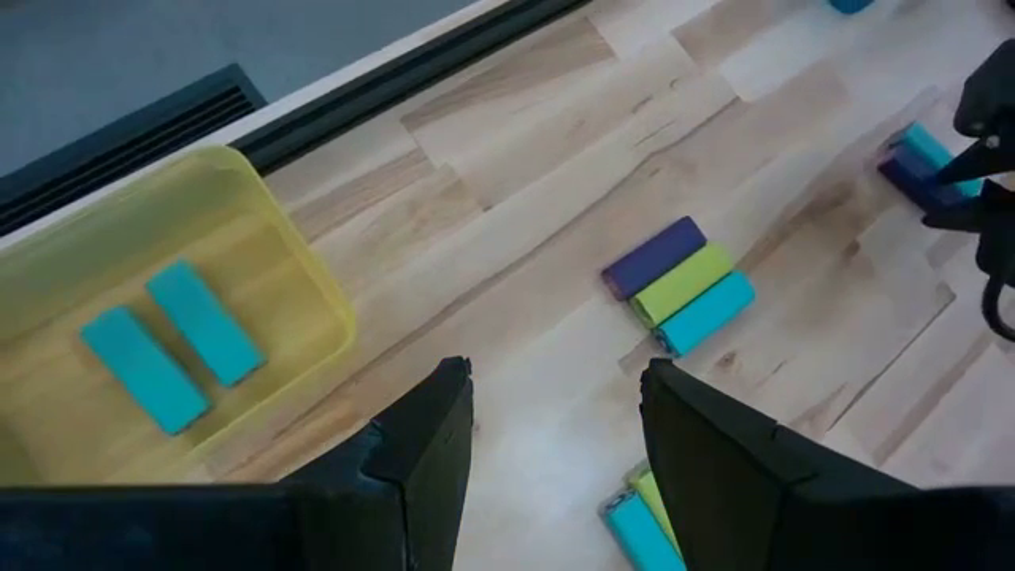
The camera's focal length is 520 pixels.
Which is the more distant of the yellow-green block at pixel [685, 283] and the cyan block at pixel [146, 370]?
The yellow-green block
